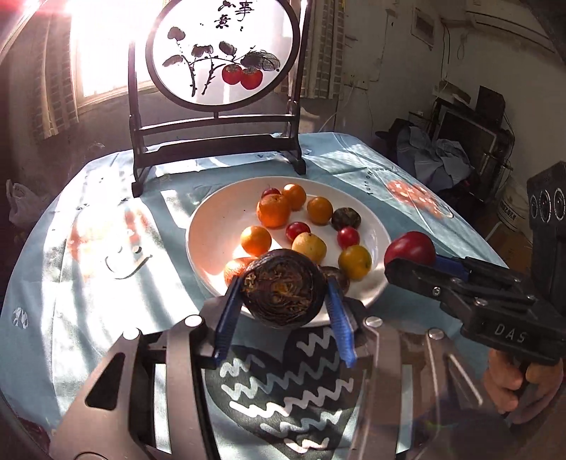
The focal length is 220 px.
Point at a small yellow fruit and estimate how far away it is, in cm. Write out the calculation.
Pixel: (307, 243)
Edge pixels: (296, 237), (325, 255)
Apparent size = sqrt((325 - 296)^2 + (255 - 237)^2) = 34 px
True size: about 3.9 cm
Depth = focal length * true size / apparent size = 220 * 3.9 / 34 = 25.2 cm
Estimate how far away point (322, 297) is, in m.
0.106
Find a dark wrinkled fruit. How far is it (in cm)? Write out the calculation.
Pixel: (345, 216)
Edge pixels: (331, 220), (360, 216)
Apparent size = sqrt((360 - 331)^2 + (220 - 216)^2) = 29 px
True size: about 4.3 cm
Depth = focal length * true size / apparent size = 220 * 4.3 / 29 = 32.6 cm
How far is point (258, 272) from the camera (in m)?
0.108
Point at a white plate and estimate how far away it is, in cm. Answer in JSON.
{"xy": [221, 218], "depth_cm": 29.7}
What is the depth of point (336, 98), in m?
0.896
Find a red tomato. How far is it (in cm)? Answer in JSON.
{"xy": [415, 246], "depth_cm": 12.4}
